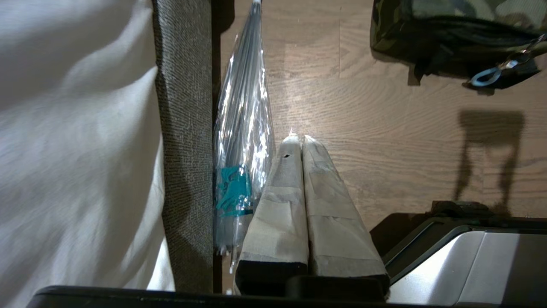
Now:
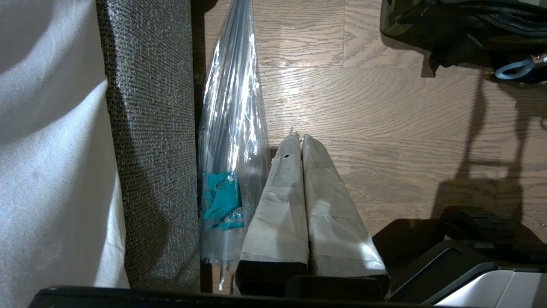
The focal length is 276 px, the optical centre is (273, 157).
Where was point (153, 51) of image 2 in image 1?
[186, 53]
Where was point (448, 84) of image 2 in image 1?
[431, 91]
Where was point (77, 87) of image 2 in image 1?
[141, 66]
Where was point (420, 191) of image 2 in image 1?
[413, 186]
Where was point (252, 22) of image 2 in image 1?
[261, 40]
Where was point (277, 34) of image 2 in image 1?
[282, 50]
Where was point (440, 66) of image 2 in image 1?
[423, 76]
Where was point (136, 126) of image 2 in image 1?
[173, 106]
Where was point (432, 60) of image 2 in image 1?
[416, 71]
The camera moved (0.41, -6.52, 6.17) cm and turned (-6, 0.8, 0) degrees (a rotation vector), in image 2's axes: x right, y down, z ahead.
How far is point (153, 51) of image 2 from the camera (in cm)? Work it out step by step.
Same point in image 1: (186, 53)
Lens distortion: small
Corrected for the turn = (186, 53) rotated by (6, -0.8, 0) degrees = (178, 18)
Shift in y = 18 - 51 = -33 px
Pixels from centre = 18 - 157 = -139 px
Depth = (focal length * move down - pixels from centre * move ahead) / shift = (276 * (-6.52) - (-139) * 6.17) / (-33) = (-1799.52 - (-857.63)) / (-33) = -941.89 / (-33) = 28.5 cm
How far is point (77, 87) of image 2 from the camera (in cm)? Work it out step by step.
Same point in image 1: (141, 66)
Lens distortion: small
Corrected for the turn = (141, 66) rotated by (6, -0.8, 0) degrees = (131, 32)
Shift in y = 32 - 87 = -55 px
Pixels from centre = 32 - 157 = -125 px
Depth = (focal length * move down - pixels from centre * move ahead) / shift = (276 * (-6.52) - (-125) * 6.17) / (-55) = (-1799.52 - (-771.25)) / (-55) = -1028.27 / (-55) = 18.7 cm
